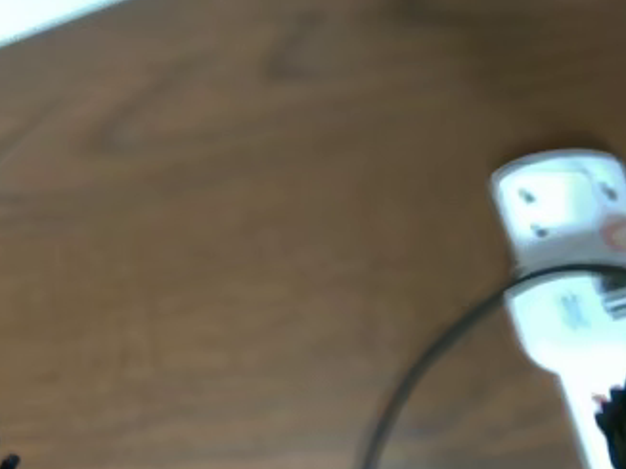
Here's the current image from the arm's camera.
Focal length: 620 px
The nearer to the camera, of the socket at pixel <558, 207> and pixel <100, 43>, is the socket at pixel <558, 207>.
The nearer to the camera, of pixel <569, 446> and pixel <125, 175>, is pixel <569, 446>.
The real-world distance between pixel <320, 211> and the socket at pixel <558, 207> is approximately 13.6 cm.
